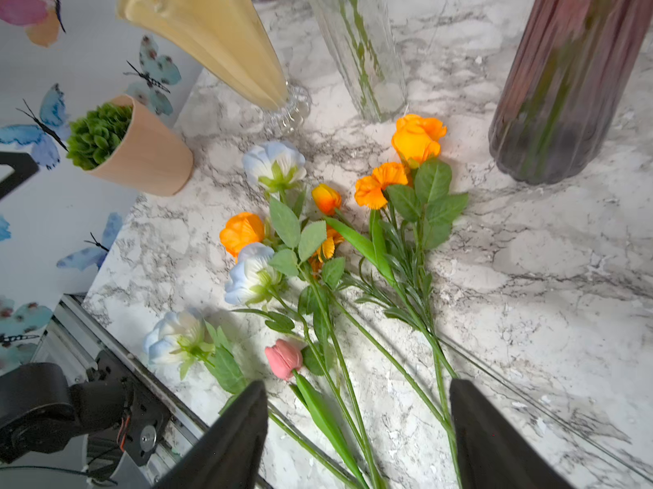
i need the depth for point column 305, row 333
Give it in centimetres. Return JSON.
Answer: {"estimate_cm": 33.5}
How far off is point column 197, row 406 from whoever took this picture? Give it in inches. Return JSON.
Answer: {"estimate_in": 15.9}
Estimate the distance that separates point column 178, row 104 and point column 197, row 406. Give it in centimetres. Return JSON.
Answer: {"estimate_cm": 61.2}
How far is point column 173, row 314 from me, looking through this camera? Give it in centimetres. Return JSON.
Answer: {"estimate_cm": 38.9}
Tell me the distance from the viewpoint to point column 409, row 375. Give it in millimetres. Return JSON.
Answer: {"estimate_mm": 278}
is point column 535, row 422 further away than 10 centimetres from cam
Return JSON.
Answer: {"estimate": true}
